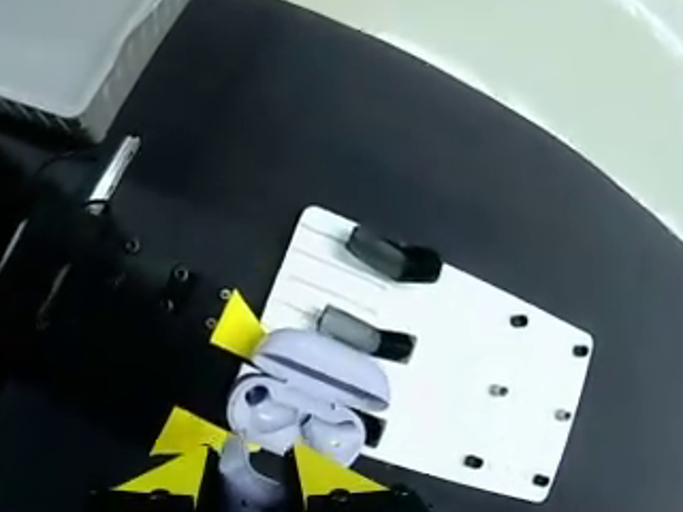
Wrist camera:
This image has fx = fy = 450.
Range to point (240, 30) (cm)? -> Approximately 36.0 cm.
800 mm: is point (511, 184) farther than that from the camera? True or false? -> False.
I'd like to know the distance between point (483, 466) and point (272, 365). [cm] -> Approximately 26.9 cm.
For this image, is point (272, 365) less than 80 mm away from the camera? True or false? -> False.
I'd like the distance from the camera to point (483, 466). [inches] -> Approximately 12.8 in.
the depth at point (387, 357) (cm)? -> Approximately 30.0 cm.
